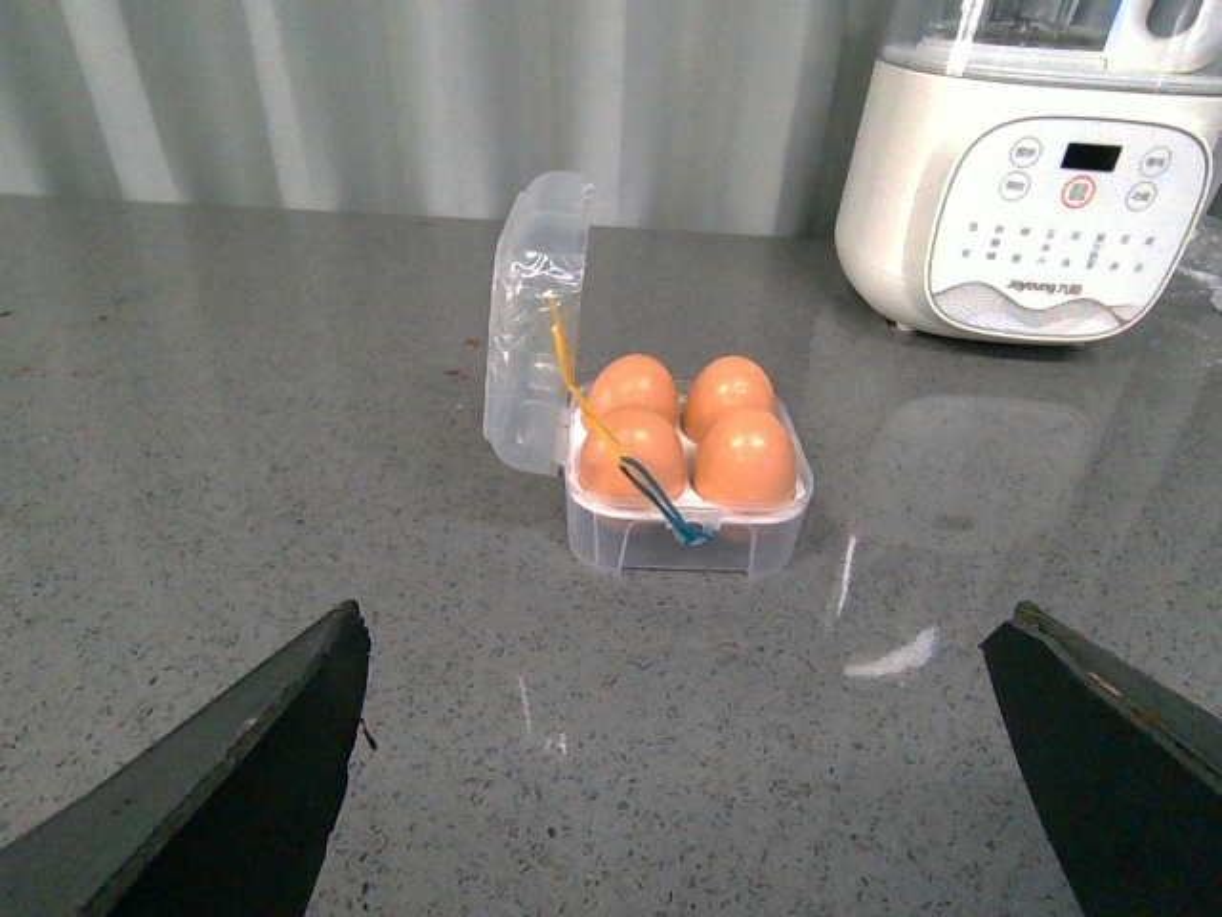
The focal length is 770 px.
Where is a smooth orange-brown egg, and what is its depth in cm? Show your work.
Location: (634, 381)
Opposite edges: (596, 380), (676, 391)
Span in the image = √((676 - 596)² + (391 - 380)²) = 81 px
Actual span ≈ 3.5 cm
Distance = focal length · actual span / span in the image = 770 · 3.5 / 81 = 33.3 cm
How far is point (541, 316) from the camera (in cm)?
25.1
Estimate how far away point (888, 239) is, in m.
0.498
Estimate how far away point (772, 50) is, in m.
0.655
